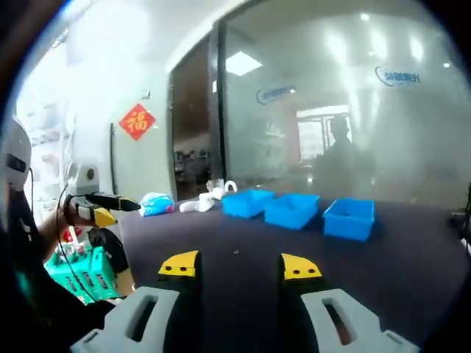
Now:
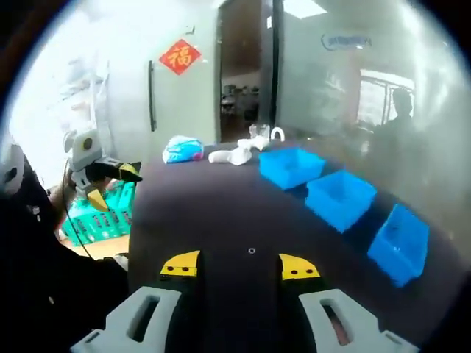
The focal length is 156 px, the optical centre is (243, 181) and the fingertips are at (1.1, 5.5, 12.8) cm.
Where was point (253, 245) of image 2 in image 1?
[236, 249]
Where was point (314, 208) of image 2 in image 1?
[273, 221]
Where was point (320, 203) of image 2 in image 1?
[277, 216]
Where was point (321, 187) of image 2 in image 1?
[276, 206]
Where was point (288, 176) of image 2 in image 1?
[248, 206]
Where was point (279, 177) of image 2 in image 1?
[242, 209]
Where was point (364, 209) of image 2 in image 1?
[313, 209]
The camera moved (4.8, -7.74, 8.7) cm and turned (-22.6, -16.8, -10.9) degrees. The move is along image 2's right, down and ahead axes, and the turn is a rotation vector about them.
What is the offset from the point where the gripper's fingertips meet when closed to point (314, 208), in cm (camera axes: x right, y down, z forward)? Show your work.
In image 1: (273, 221)
Lens distortion: small
Without the rotation = (273, 221) rotated by (22.6, 16.8, 10.9) degrees = (320, 169)
Shift in y = 169 - 208 = -39 px
Pixels from centre = 169 - 181 = -12 px
Depth = (focal length · move down - pixels from centre · move ahead) / shift = (156 · (-7.74) - (-12) · 8.7) / (-39) = (-1207.44 - (-104.4)) / (-39) = -1103.04 / (-39) = 28.3 cm
Right of the camera ≈ 14.1 cm
Down from the camera ≈ 5.4 cm
From the fingertips = (right, down, depth) - fingertips = (14.1, 5.4, 28.3) - (1.1, 5.5, 12.8) = (13.0, -0.1, 15.5) cm
If I closed now, would that point be between the fingertips? no
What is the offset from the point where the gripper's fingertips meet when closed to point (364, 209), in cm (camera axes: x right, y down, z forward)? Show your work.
In image 1: (313, 209)
Lens distortion: large, but it has little effect on this depth
Without the rotation = (313, 209) rotated by (22.6, 16.8, 10.9) degrees = (375, 166)
Shift in y = 166 - 209 = -43 px
Pixels from centre = 166 - 181 = -15 px
Depth = (focal length · move down - pixels from centre · move ahead) / shift = (156 · (-7.74) - (-15) · 8.7) / (-43) = (-1207.44 - (-130.5)) / (-43) = -1076.94 / (-43) = 25.0 cm
Right of the camera ≈ 25.3 cm
Down from the camera ≈ 5.8 cm
From the fingertips = (right, down, depth) - fingertips = (25.3, 5.8, 25.0) - (1.1, 5.5, 12.8) = (24.2, 0.3, 12.2) cm
If I closed now, would that point be between the fingertips? no
